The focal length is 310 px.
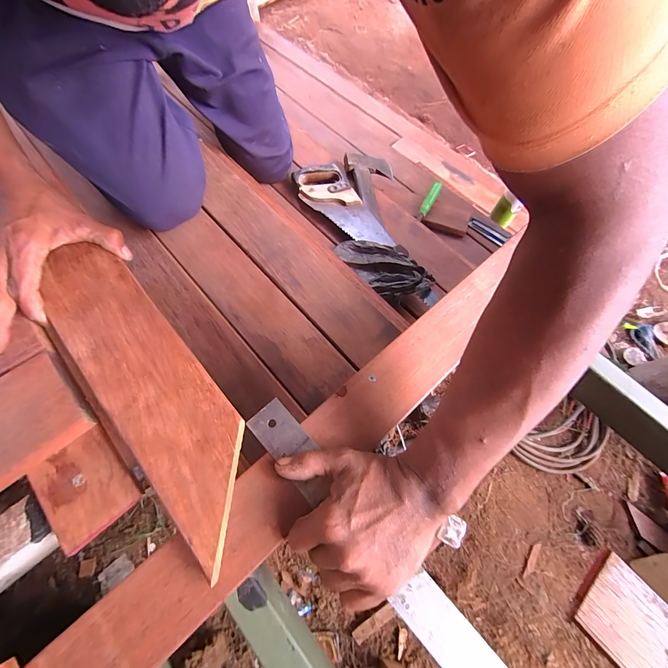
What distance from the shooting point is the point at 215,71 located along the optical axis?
1.588 ft

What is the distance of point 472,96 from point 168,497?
1.150 ft

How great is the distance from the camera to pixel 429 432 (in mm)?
256

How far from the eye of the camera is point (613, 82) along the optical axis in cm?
15.3

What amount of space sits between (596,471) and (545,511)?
0.214m

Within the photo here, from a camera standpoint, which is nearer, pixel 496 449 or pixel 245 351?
pixel 496 449

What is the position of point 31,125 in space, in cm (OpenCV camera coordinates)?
(-34.9, -24.1, 36.2)

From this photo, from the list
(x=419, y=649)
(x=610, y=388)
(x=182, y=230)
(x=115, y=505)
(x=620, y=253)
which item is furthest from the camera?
(x=419, y=649)

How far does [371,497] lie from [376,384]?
11.0cm

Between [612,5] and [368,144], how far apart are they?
1.033 meters

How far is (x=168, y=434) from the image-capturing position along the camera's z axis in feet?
0.900

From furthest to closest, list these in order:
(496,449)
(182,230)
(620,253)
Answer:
1. (182,230)
2. (496,449)
3. (620,253)

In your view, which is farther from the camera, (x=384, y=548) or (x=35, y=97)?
(x=35, y=97)

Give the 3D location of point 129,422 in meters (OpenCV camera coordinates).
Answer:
(-0.180, 0.078, 0.277)

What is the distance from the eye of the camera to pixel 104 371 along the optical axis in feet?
0.967

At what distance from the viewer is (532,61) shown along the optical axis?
152 millimetres

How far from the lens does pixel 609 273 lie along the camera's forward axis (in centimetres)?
19.1

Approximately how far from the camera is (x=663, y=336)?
111.7cm

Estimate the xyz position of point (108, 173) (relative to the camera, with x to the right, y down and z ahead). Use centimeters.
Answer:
(-28.6, -20.3, 39.9)

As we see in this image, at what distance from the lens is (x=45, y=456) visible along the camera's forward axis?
0.273 metres

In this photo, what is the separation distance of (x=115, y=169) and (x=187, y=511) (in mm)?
409

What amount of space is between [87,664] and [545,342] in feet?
1.283

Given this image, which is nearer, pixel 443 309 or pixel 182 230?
pixel 443 309
